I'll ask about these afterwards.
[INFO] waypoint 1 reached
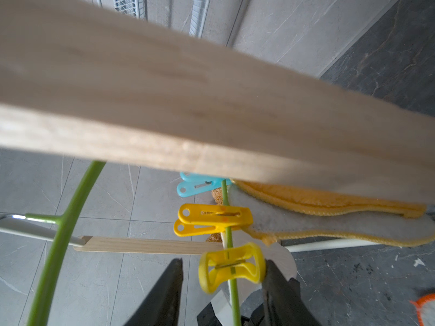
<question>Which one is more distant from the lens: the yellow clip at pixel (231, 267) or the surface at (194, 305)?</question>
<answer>the surface at (194, 305)</answer>
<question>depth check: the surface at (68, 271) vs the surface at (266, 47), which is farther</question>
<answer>the surface at (68, 271)</answer>
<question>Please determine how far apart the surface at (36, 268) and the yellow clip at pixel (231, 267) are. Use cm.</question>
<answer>roughly 84.2 cm</answer>
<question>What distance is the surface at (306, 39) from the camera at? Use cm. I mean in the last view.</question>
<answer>roughly 35.9 cm</answer>
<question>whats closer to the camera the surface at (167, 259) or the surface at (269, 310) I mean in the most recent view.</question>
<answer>the surface at (269, 310)</answer>
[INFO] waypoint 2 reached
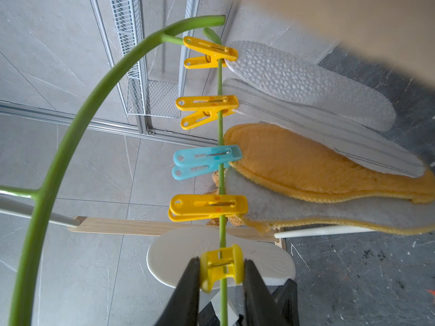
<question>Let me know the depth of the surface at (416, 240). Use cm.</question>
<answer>roughly 21.6 cm</answer>
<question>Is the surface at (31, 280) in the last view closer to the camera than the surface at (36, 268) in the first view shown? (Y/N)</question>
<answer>Y</answer>
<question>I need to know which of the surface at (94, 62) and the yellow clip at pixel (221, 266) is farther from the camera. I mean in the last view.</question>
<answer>the surface at (94, 62)</answer>
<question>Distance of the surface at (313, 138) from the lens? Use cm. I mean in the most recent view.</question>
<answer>roughly 16.6 cm</answer>
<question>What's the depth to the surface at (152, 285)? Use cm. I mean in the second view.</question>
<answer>roughly 68.0 cm</answer>
